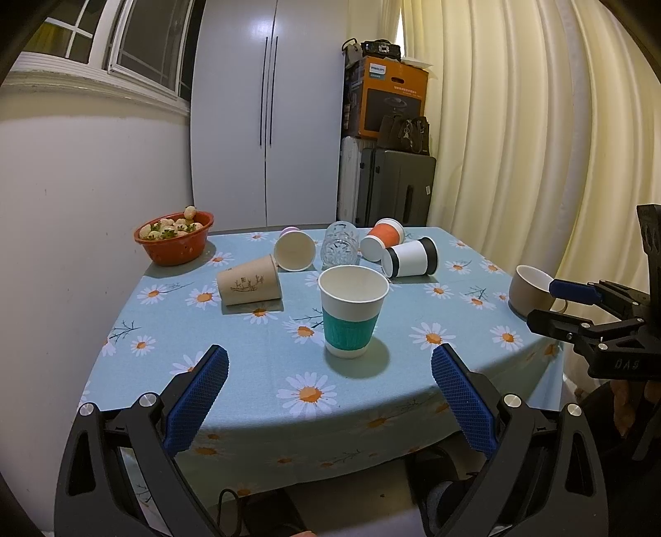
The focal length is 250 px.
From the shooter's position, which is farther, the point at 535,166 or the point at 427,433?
the point at 535,166

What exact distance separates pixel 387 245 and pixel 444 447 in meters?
0.55

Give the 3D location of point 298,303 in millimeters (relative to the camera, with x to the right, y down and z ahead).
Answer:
(-49, 41, 382)

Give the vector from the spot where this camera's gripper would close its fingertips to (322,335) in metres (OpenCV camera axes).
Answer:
(-0.011, 0.041, 0.194)

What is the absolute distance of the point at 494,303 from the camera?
1.314 feet

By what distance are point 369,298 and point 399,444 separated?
0.805 feet

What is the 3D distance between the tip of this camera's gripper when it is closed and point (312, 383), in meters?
0.15

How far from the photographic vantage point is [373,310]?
252 millimetres

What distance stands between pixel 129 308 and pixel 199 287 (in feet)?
0.45

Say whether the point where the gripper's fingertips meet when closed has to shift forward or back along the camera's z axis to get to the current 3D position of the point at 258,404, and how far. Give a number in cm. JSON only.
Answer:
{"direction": "forward", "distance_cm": 9.4}

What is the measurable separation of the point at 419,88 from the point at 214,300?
64.30 inches

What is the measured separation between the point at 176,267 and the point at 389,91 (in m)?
1.46

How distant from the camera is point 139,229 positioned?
0.43 m

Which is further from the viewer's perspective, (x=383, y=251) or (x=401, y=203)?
(x=401, y=203)

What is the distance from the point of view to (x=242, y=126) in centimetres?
134.9

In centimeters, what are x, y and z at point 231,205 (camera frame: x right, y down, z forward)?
(-67.5, -48.1, 159.4)

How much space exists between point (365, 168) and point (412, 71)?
0.74 meters

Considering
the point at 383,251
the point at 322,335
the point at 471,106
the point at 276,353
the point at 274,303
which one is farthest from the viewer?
the point at 471,106

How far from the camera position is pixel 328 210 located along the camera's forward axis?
1.80 meters

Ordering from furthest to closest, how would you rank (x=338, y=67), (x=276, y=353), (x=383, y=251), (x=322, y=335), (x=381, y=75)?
(x=338, y=67), (x=381, y=75), (x=383, y=251), (x=322, y=335), (x=276, y=353)

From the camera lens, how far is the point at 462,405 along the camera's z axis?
0.250ft

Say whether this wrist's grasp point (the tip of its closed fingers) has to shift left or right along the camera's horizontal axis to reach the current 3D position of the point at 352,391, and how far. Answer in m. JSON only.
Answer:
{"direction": "right", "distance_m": 0.022}

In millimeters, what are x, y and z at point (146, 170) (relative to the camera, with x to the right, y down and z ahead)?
(-799, -457, 821)

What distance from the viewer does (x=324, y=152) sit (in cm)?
157.7

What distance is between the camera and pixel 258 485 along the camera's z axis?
287 mm

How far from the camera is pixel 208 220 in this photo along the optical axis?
0.51 metres
